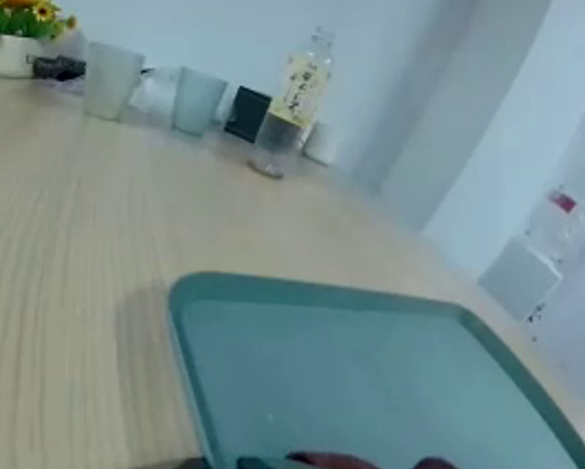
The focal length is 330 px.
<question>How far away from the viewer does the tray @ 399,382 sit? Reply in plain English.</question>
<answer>In camera coordinates, the tray @ 399,382 has a depth of 190 millimetres.</answer>
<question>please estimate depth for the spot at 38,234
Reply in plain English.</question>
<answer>The spot at 38,234 sits 156 millimetres from the camera.</answer>
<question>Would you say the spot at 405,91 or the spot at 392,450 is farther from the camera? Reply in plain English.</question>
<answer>Of the spot at 405,91 and the spot at 392,450, the more distant from the viewpoint is the spot at 405,91.</answer>
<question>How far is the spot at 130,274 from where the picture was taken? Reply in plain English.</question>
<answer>The camera's distance to the spot at 130,274 comes out to 166 millimetres.</answer>
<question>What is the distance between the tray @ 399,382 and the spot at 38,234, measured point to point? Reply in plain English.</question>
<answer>The segment joining the tray @ 399,382 and the spot at 38,234 has a length of 232 millimetres.</answer>
